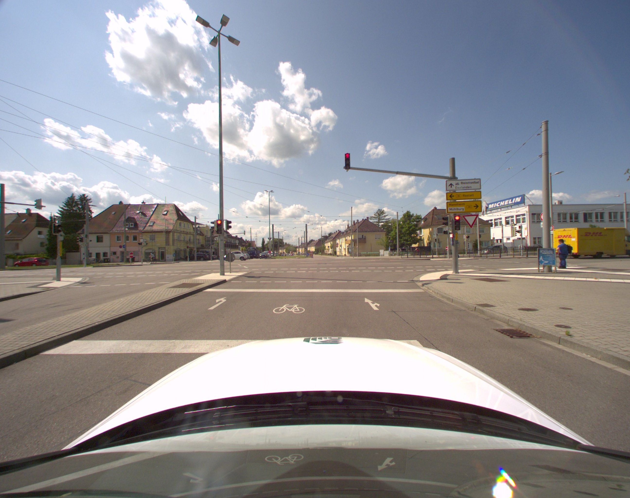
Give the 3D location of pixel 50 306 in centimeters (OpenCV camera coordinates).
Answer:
(-792, 170, 694)

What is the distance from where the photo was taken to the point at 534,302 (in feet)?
19.3

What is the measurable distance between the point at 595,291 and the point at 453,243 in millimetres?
46478

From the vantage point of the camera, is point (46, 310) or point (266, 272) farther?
point (266, 272)

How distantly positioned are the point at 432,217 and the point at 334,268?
41159 mm

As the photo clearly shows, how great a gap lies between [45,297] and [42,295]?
115 cm

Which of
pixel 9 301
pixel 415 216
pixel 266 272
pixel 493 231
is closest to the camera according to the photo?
pixel 9 301

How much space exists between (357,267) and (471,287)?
9.94 meters

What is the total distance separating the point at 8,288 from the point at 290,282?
12721 millimetres

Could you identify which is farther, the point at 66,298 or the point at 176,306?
the point at 66,298

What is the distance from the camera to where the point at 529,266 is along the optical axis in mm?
16074

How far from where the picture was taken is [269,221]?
49691 mm

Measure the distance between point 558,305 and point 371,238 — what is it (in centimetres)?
5849

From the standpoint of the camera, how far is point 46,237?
51.6 metres

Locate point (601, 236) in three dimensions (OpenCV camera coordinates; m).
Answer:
(25.85, -1.00, 21.61)

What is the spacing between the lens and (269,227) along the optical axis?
49.7 m

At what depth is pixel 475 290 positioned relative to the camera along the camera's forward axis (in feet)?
25.2

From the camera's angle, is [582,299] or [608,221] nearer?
[582,299]

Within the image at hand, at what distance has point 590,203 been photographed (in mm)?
51440

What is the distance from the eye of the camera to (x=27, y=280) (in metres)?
13.6

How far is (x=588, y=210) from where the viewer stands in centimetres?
5141

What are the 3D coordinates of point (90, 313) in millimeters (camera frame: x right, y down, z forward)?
(-5124, 1441, 5266)

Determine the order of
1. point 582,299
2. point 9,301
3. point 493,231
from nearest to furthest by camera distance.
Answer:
point 582,299, point 9,301, point 493,231
